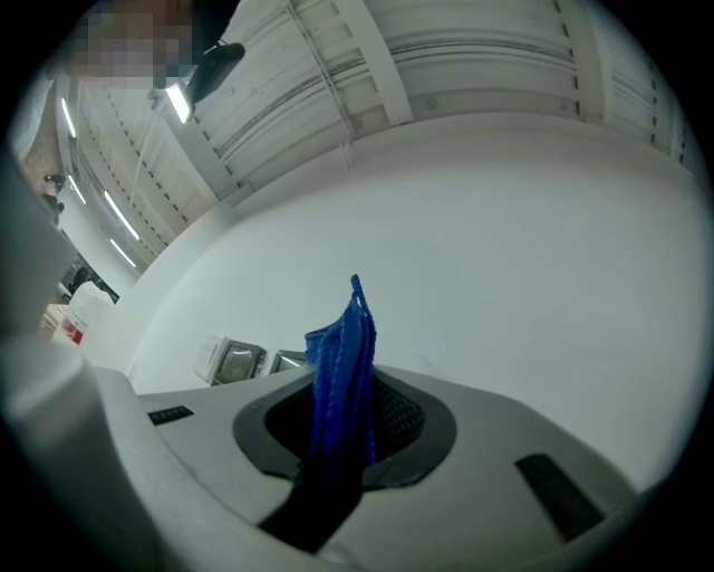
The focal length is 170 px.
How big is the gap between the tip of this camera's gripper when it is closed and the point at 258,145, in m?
2.051

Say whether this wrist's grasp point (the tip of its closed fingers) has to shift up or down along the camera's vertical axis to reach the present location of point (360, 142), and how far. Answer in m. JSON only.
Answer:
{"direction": "up", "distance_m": 0.968}

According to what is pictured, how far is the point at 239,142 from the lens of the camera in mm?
1205

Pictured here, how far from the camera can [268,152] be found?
51.27 inches

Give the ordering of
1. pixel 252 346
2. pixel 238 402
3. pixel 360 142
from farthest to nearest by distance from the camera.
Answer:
pixel 360 142 > pixel 252 346 > pixel 238 402

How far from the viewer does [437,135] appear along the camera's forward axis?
80.5 centimetres

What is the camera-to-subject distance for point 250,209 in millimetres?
1301

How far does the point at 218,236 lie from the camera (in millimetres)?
1227

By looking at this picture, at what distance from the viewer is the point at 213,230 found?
1.198m

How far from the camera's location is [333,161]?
0.959 meters

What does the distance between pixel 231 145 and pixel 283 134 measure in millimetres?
656

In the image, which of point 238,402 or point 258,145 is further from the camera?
point 258,145

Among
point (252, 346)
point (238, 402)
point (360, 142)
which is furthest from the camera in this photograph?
point (360, 142)

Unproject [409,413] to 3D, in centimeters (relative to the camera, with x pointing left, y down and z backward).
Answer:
(-2.5, 6.2, -6.6)

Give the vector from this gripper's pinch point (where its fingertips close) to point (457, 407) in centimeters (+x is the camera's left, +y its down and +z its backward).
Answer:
(-5.1, 0.1, 5.0)

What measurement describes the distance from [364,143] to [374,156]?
0.196 metres

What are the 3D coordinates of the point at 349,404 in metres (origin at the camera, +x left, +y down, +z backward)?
(0.004, 0.066, -0.079)

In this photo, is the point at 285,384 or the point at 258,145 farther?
the point at 258,145

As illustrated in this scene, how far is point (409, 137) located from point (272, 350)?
127.2 centimetres

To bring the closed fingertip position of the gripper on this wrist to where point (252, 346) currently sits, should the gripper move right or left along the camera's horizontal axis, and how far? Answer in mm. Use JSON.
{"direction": "left", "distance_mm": 138}

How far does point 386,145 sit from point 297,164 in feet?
3.065

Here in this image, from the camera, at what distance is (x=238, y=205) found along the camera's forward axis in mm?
1348

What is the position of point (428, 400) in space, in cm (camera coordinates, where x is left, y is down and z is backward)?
(-3.3, 5.4, -6.5)

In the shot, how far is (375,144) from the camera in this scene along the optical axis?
0.918 meters

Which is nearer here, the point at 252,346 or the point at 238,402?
the point at 238,402

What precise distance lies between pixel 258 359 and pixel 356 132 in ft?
5.331

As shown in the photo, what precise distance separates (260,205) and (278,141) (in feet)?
2.203
